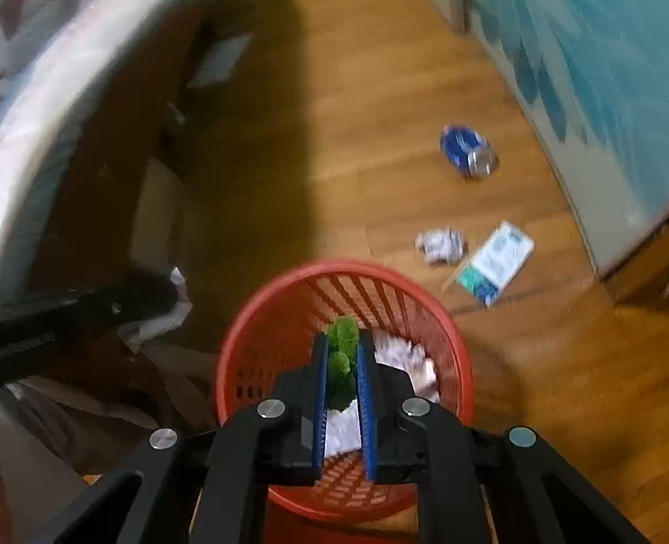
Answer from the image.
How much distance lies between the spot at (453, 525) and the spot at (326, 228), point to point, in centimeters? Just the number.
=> 64.9
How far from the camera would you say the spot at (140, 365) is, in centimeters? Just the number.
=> 38.7
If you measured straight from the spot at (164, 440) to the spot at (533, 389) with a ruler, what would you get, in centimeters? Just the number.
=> 56.4
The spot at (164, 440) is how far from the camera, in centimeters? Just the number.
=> 6.7
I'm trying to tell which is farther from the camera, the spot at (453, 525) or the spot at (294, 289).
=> spot at (294, 289)
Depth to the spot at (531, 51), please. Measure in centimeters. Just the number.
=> 47.1
